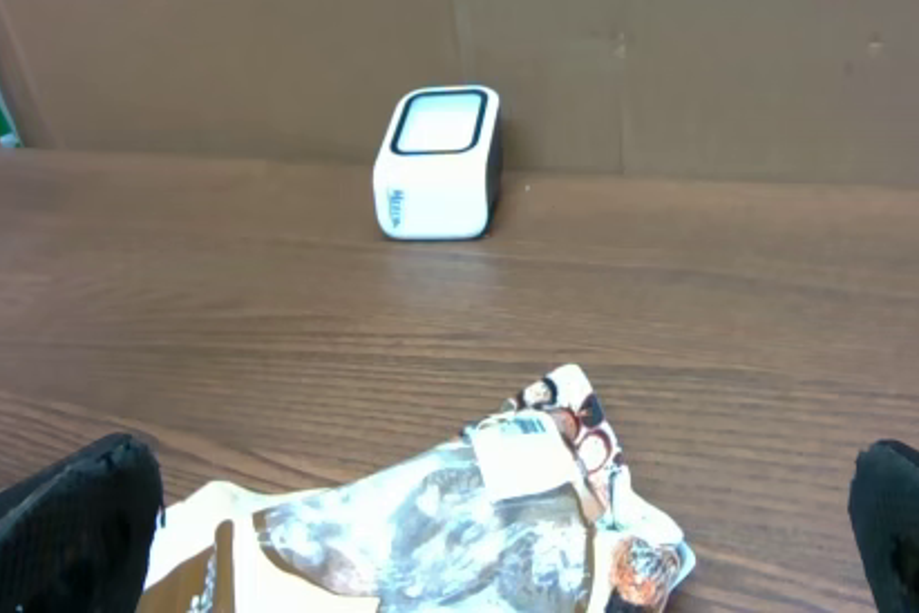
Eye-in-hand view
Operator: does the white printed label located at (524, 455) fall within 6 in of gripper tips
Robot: no
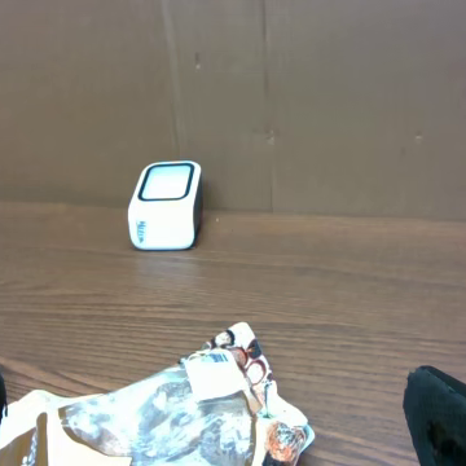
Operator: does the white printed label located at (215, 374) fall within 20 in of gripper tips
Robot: yes
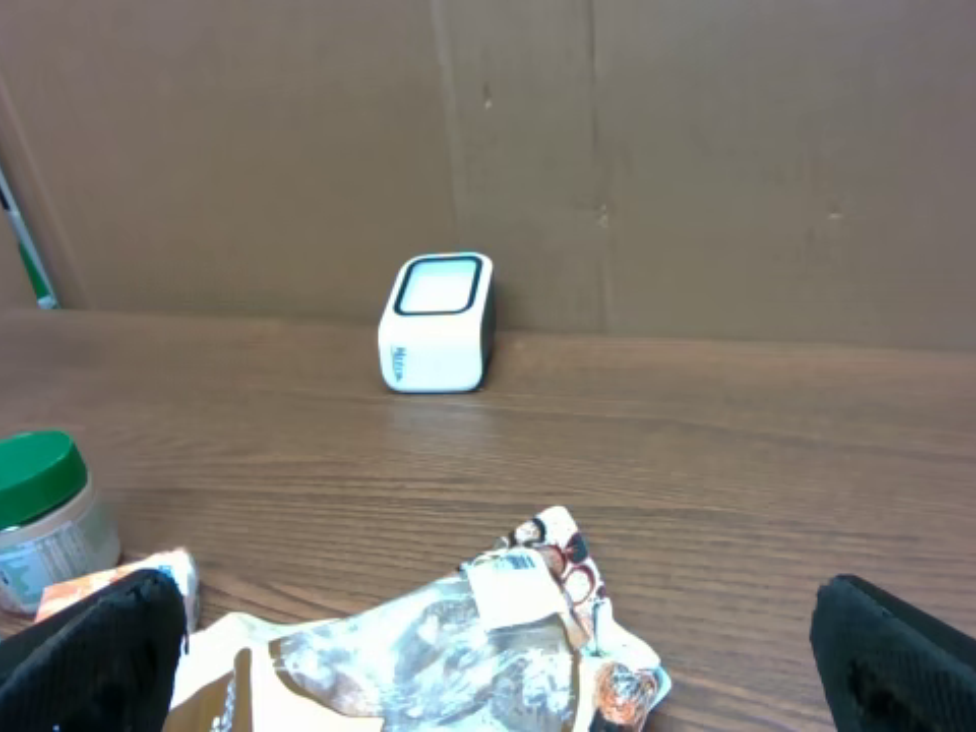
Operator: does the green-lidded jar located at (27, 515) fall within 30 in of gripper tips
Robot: yes
